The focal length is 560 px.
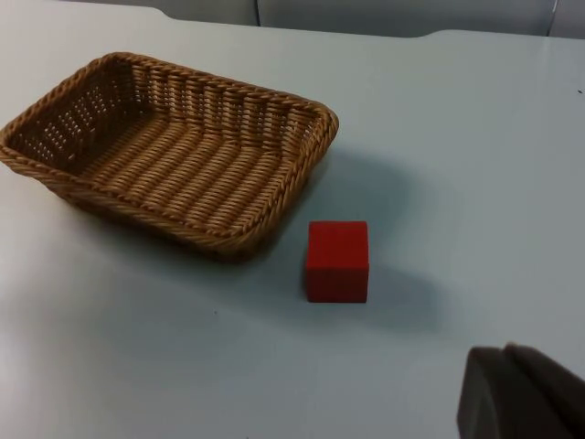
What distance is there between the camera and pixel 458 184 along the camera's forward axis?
1.828 ft

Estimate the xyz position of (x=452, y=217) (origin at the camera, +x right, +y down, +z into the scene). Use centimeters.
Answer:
(15.2, -1.7, 52.9)

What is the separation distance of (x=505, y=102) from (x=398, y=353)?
35.1 cm

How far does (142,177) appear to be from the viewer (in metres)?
0.581

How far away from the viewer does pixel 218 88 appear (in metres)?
0.587

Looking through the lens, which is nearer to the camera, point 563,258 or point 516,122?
point 563,258

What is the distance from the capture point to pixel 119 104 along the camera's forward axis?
637 millimetres

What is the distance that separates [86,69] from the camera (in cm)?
60.1

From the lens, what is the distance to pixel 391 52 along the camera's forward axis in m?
0.720

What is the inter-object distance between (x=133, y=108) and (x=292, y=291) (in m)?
0.316

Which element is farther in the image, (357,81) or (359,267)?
(357,81)

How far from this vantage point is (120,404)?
0.427m

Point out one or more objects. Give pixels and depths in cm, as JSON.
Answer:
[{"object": "basket", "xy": [174, 146], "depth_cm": 61.3}, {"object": "cube", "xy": [337, 261], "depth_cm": 43.8}]

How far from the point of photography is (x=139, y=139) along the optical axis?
0.625 metres

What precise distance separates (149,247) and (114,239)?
0.038m

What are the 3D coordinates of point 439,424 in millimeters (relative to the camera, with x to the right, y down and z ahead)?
(105, 135, 400)

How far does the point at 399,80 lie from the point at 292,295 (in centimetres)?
33.9

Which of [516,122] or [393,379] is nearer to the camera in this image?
[393,379]
